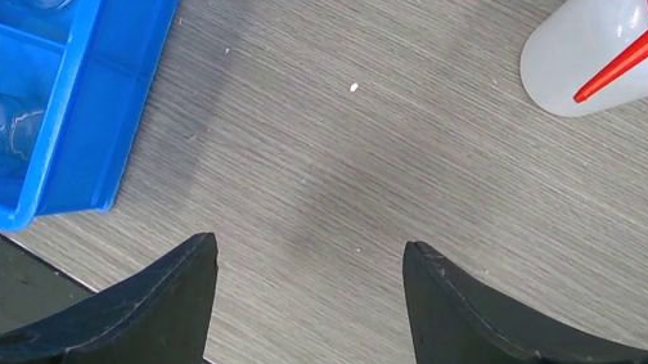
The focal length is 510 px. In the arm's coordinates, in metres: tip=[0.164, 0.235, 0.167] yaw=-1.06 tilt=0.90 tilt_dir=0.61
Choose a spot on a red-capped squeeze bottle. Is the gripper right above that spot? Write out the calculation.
Red-capped squeeze bottle: pixel (598, 40)
Spot straight below the gripper: (341, 229)
Gap right in the image ≈ 0.107 m
Gap up in the image ≈ 0.081 m
Image right, in the arm's axes = (cos(yaw), sin(yaw)) = (cos(-1.06), sin(-1.06)) = (0.489, -0.872)
Image up, in the arm's axes = (-sin(yaw), cos(yaw)) = (0.872, 0.489)
Move = gap right × image right + gap up × image up = 0.107 × (0.489, -0.872) + 0.081 × (0.872, 0.489) = (0.123, -0.054) m
Goal = tip + move = (0.164, 0.235) + (0.123, -0.054) = (0.287, 0.181) m
Length of the move = √(0.123² + (-0.054)²) = 0.134 m
Lined up (within 0.02 m)? 0.134 ≥ 0.02, so no
